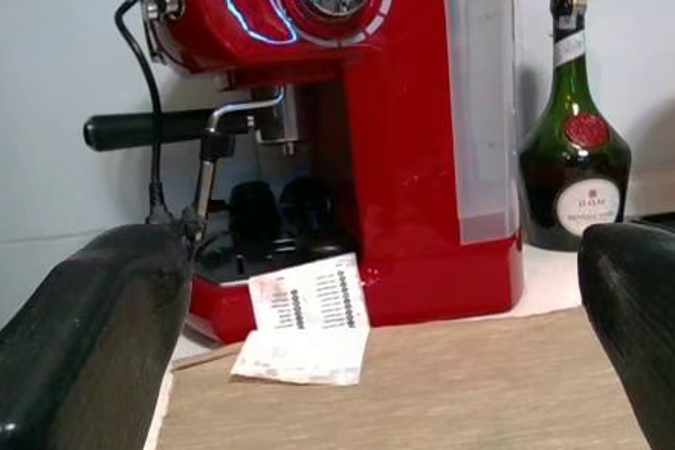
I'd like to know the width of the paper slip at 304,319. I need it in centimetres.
7.5 cm

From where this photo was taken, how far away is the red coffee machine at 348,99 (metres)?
0.404 m

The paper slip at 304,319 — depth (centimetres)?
39.8 cm

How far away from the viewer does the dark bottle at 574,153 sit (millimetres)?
540 mm

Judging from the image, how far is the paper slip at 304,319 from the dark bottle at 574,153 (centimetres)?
29.1 cm

